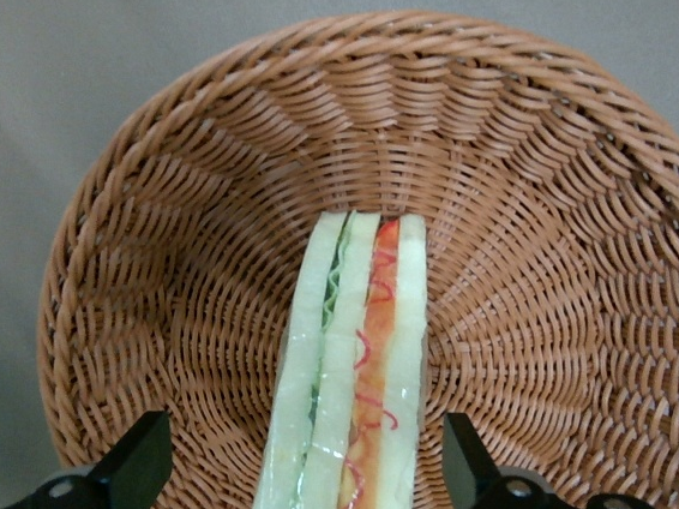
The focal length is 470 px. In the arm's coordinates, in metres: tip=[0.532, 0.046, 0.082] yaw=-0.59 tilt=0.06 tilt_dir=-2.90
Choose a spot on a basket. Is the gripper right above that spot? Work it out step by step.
Basket: pixel (572, 215)
Going straight down, the gripper lands at: (310, 419)
Offset right in the image ~ 0.114 m
Offset up in the image ~ 0.065 m
Image right, in the arm's axes = (cos(yaw), sin(yaw)) = (cos(-0.59), sin(-0.59)) = (0.831, -0.556)
Image up, in the arm's axes = (-sin(yaw), cos(yaw)) = (0.556, 0.831)
Move = offset right * image right + offset up * image up = 0.114 * (0.831, -0.556) + 0.065 * (0.556, 0.831) = (0.131, -0.009) m
New position = tip + move = (0.532, 0.046) + (0.131, -0.009) = (0.663, 0.037) m
Distance to move = sqrt(0.131**2 + (-0.009)**2) = 0.131 m
Lined up (within 0.02 m)? 0.131 >= 0.02, so no
